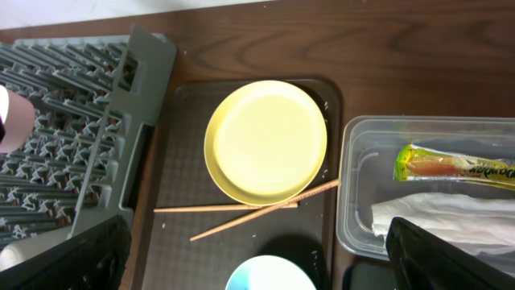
Q1. Given the gripper's current pointing direction, how far ahead of the fingertips is the plate located at (265, 142), in inches? A rough figure will do. Just the number.
A1. 11

Q2. Does the plate located at (265, 142) lie on the left-hand or right-hand side of the gripper?
A2. right

